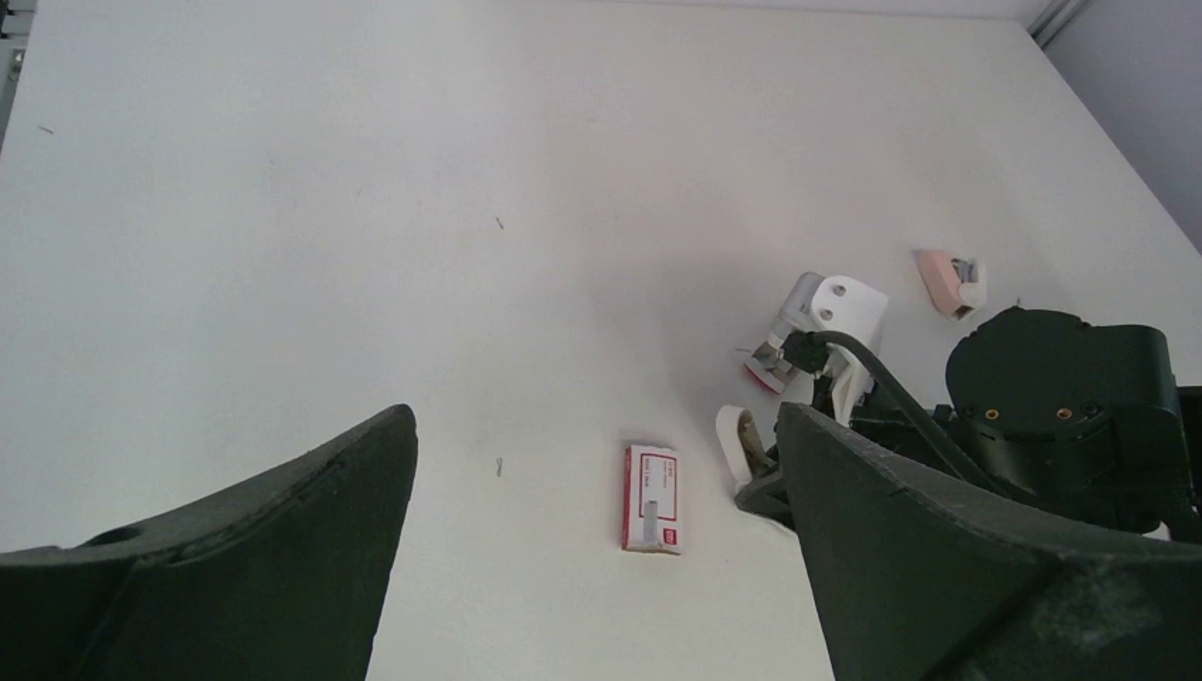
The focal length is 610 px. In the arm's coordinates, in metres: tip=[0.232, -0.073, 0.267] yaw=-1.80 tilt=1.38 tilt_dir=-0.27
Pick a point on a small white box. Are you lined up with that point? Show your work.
Small white box: pixel (652, 461)
Going straight down, the gripper lands at: (520, 570)
Offset right in the picture ≈ 0.082 m
Offset up in the picture ≈ 0.070 m
Picture right, in the arm's axes = (cos(yaw), sin(yaw)) = (cos(-1.80), sin(-1.80)) = (-0.227, -0.974)
Picture up, in the arm's axes = (-sin(yaw), cos(yaw)) = (0.974, -0.227)
Move = offset right * picture right + offset up * picture up = 0.082 * (-0.227, -0.974) + 0.070 * (0.974, -0.227) = (0.050, -0.096) m
New position = tip + move = (0.232, -0.073) + (0.050, -0.096) = (0.282, -0.169) m
Length of the move = sqrt(0.050^2 + (-0.096)^2) = 0.108 m
Lined up (within 0.02 m)? 0.108 >= 0.02, so no
